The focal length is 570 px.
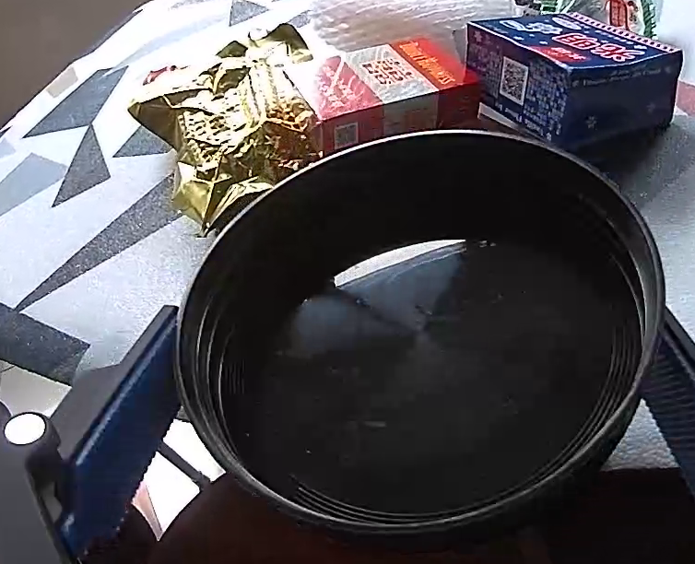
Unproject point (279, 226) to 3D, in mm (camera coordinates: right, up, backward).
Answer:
(-17, 13, -138)

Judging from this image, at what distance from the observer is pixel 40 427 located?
79 mm

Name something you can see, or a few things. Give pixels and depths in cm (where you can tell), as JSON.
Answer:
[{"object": "white foam sheet", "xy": [405, 11], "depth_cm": 31.1}, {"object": "small wrapper", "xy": [591, 2]}, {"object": "black round lid", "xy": [420, 343], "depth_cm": 13.0}, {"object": "gold bag", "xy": [229, 126], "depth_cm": 29.6}]

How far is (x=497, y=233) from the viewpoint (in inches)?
5.37

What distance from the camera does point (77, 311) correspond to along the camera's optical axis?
11.57 inches

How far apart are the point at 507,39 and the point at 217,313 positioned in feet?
0.633

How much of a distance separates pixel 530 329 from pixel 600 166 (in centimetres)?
15.9

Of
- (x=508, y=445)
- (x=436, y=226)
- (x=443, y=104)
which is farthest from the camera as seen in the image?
(x=443, y=104)

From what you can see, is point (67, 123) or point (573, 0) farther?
point (67, 123)

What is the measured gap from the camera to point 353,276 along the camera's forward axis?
0.476 ft

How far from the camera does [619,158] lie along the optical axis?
0.245m

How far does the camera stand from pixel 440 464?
0.111 m

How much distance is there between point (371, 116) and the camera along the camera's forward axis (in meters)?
0.254

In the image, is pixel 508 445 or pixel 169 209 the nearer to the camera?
pixel 508 445

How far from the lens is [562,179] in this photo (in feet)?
0.386

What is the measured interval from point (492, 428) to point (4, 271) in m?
0.360

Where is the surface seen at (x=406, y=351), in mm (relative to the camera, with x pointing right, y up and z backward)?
(13, -16, -130)

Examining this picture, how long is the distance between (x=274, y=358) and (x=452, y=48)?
230 millimetres
